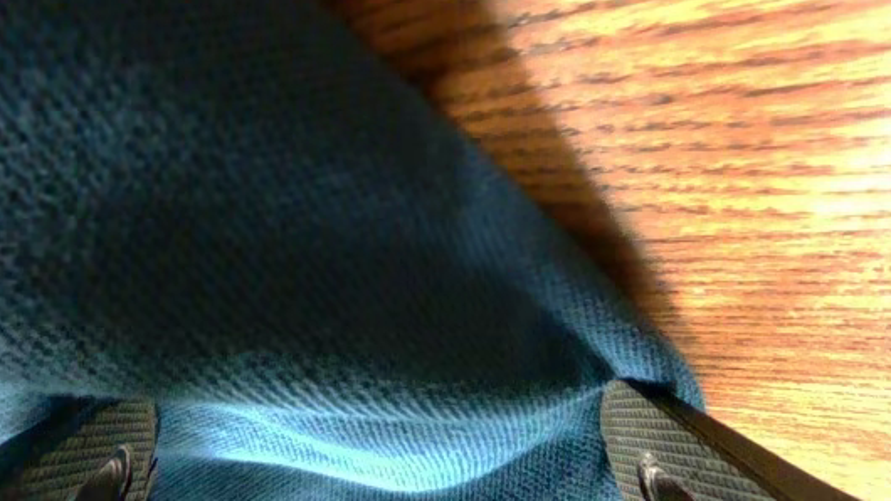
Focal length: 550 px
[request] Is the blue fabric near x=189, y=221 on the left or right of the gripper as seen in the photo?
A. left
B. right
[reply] A.
